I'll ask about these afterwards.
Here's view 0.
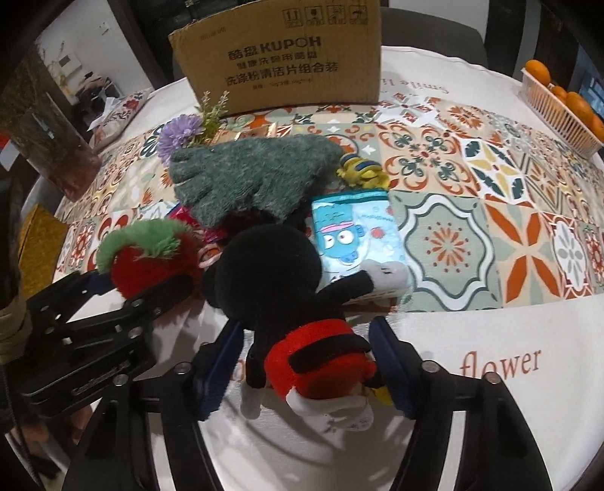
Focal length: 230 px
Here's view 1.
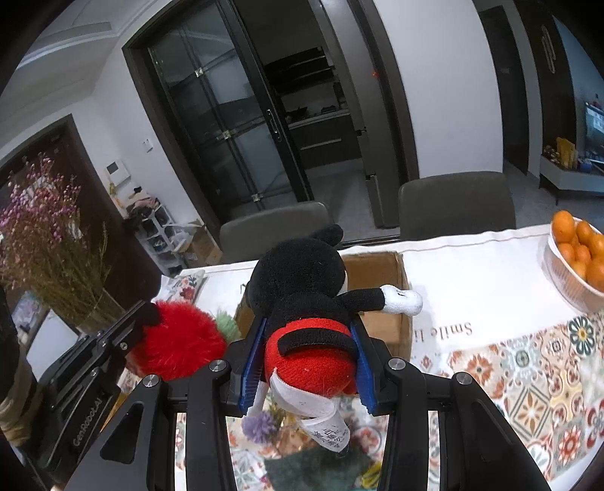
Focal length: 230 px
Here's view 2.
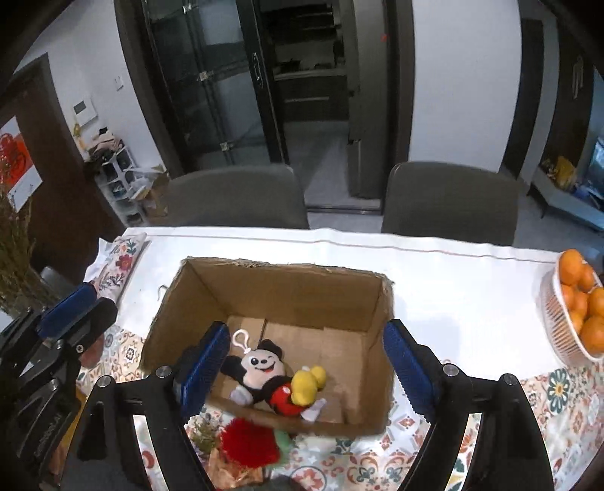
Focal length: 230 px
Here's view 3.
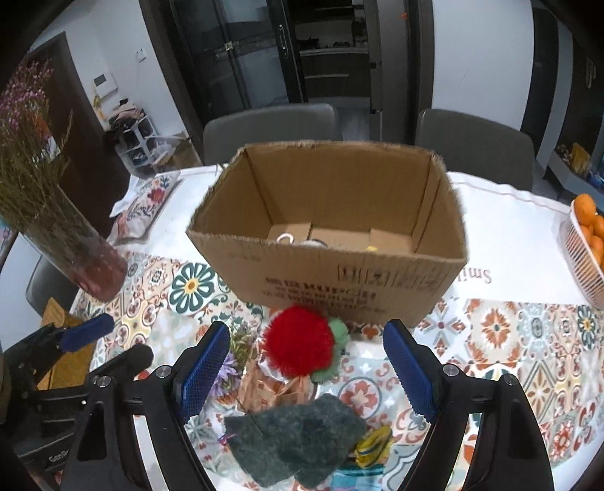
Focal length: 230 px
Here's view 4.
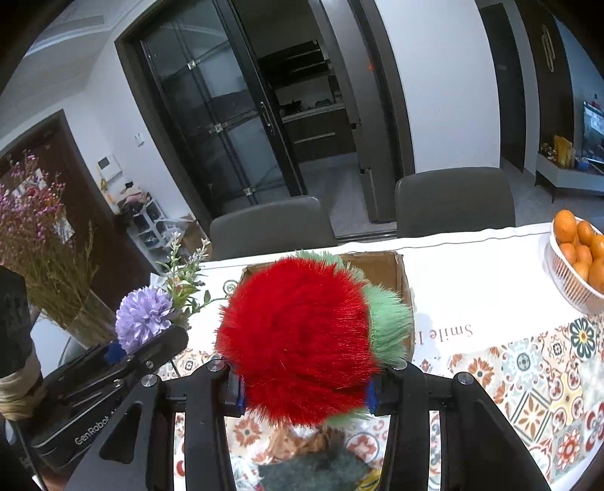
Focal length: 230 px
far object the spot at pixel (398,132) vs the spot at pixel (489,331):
spot at pixel (398,132)
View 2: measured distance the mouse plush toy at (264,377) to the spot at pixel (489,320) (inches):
14.5
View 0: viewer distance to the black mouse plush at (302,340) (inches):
3.2
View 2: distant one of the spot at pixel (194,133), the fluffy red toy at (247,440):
spot at pixel (194,133)
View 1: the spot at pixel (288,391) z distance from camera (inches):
2.9
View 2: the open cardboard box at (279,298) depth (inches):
10.9
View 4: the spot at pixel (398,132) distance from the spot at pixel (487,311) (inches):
42.3
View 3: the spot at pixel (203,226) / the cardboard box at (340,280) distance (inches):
5.5
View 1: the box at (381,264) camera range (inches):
13.0
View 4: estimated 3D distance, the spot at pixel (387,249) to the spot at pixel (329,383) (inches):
19.0
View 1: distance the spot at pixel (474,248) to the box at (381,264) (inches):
12.0
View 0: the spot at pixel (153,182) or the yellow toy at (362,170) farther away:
spot at pixel (153,182)
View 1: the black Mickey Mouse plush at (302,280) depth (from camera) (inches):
4.8
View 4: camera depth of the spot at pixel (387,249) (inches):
20.1
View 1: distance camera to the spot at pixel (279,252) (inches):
5.4
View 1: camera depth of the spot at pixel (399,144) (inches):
46.7
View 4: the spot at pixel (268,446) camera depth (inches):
10.7
